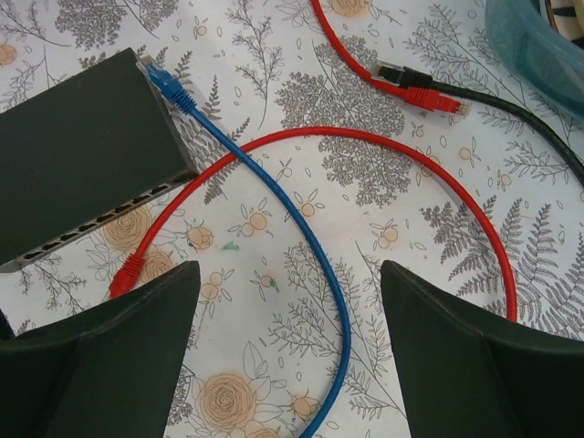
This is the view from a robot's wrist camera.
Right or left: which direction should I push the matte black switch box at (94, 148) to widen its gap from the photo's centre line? left
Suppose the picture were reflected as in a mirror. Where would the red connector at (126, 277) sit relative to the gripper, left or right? right
